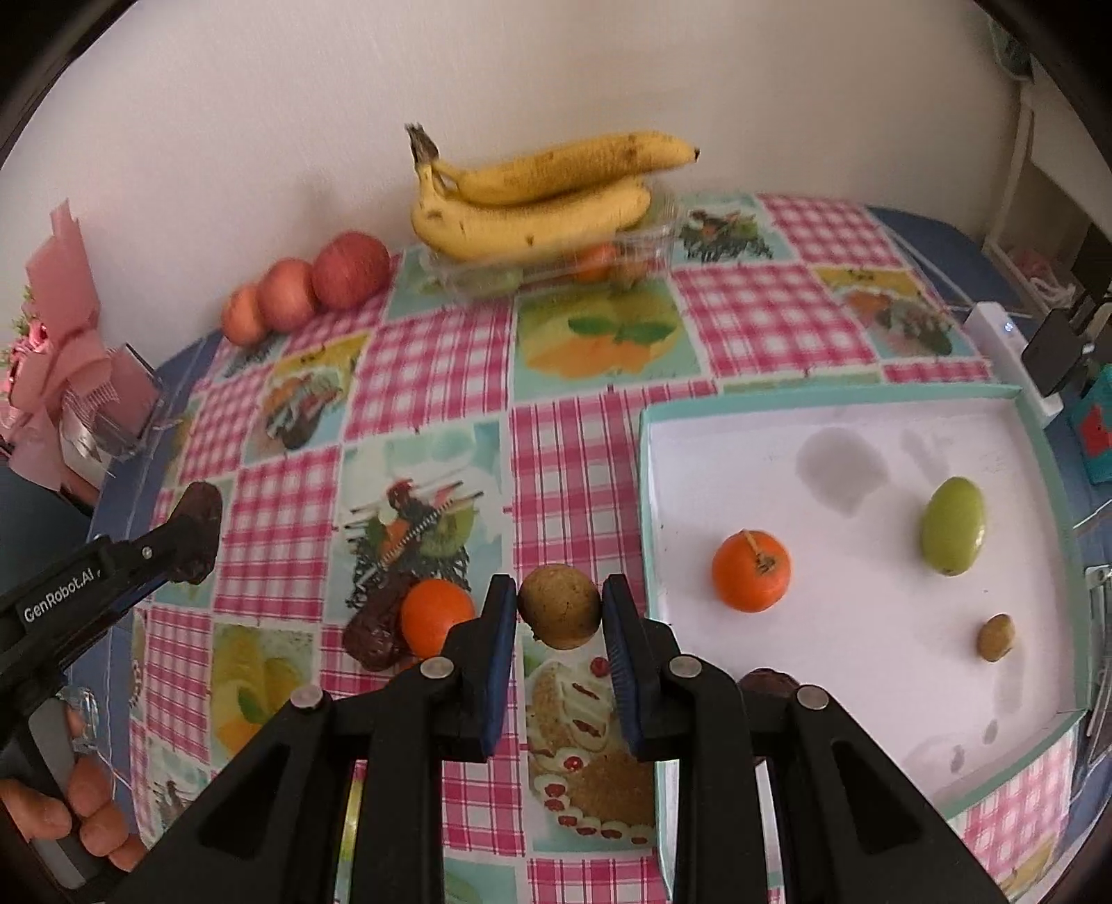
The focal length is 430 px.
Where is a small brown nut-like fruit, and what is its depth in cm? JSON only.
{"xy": [557, 597], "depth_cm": 11.4}
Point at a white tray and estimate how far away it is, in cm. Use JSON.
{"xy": [835, 472], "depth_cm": 19.1}
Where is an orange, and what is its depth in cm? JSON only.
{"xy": [434, 603], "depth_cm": 17.6}
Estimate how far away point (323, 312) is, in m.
0.37
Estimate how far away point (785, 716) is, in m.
0.06
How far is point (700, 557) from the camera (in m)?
0.19
